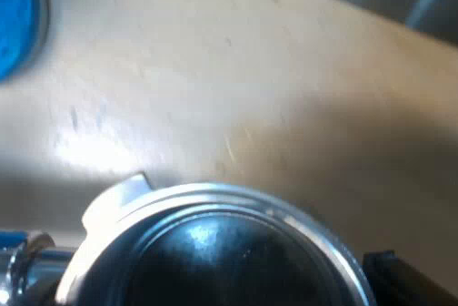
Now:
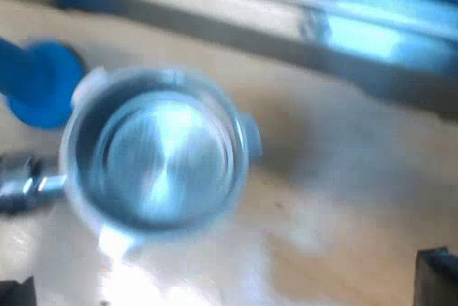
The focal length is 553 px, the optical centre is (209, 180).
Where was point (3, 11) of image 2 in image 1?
out of view
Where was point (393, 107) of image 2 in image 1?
out of view
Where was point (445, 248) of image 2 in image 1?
out of view
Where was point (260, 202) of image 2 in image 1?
hidden
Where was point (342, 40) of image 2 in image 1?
out of view
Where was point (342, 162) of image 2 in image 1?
out of view
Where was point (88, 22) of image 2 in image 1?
out of view
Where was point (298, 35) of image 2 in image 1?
out of view
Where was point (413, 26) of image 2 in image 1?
out of view
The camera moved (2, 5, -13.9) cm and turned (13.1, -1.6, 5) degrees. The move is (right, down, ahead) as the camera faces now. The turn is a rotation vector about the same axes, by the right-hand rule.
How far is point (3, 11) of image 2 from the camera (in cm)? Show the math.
Same point in image 1: out of view, so can't triangulate
Depth: about 34.4 cm
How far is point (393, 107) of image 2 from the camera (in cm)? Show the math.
Same point in image 1: out of view, so can't triangulate
Depth: about 28.7 cm
